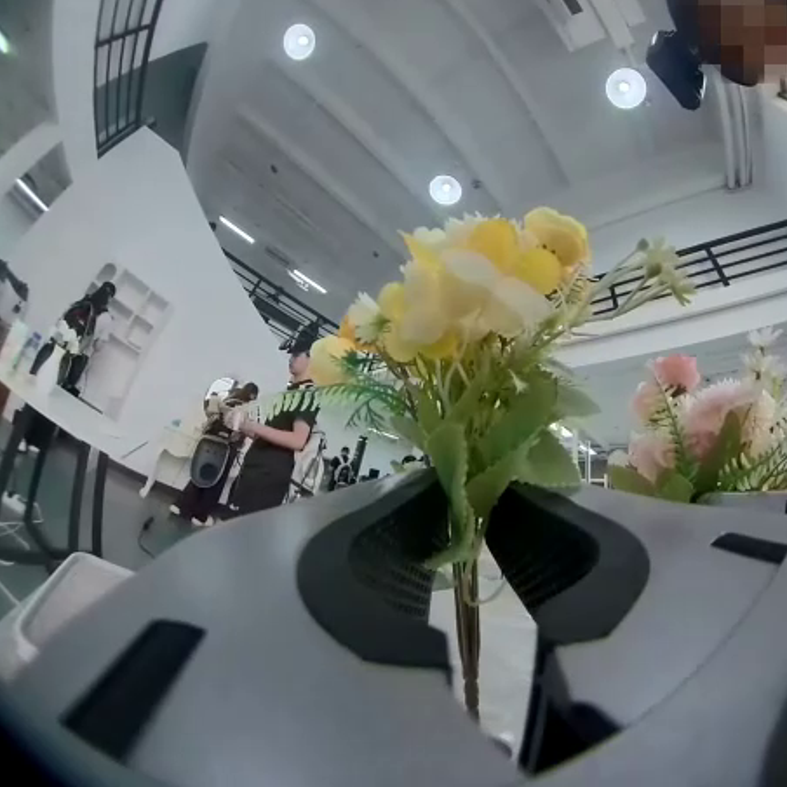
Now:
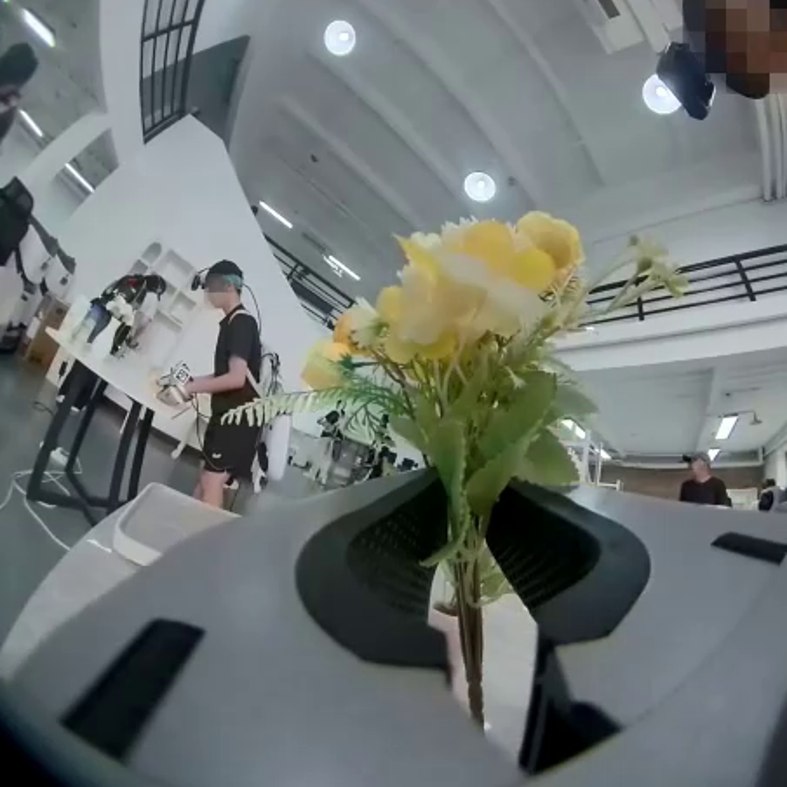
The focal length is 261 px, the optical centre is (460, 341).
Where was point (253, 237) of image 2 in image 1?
[212, 254]
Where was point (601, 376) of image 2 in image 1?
[582, 373]
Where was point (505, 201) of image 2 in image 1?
[470, 203]
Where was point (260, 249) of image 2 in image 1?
[220, 266]
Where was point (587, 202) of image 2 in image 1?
[553, 201]
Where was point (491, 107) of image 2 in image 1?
[454, 109]
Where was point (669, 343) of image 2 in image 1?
[647, 334]
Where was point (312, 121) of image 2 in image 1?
[271, 130]
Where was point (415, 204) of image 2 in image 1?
[379, 212]
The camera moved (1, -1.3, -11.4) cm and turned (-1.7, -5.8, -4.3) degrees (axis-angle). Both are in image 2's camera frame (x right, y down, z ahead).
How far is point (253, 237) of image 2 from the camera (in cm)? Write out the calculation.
Same point in image 1: (212, 254)
Lens distortion: too large to triangulate
Estimated depth ≈ 259.3 cm
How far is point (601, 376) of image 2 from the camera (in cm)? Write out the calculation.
Same point in image 1: (582, 373)
Lens distortion: too large to triangulate
Estimated depth ≈ 259.8 cm
